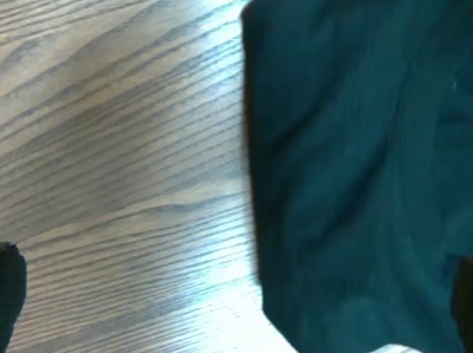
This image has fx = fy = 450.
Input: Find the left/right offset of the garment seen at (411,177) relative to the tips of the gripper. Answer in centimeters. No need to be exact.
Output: Right: 11cm
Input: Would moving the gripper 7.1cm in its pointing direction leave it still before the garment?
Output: Yes
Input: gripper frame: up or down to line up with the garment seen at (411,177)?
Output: Down
